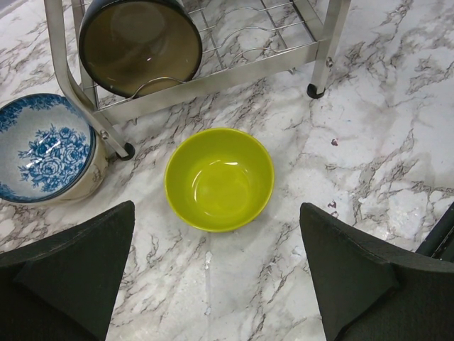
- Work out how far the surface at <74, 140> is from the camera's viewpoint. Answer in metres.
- Approximately 0.328 m
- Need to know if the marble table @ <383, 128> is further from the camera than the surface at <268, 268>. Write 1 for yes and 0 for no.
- 1
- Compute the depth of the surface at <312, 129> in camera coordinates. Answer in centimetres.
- Approximately 35.2 cm
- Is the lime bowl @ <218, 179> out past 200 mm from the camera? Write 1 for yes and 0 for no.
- 1
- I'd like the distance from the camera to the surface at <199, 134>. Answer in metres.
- Approximately 0.304 m
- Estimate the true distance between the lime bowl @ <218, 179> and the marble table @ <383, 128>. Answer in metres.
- Approximately 0.215 m
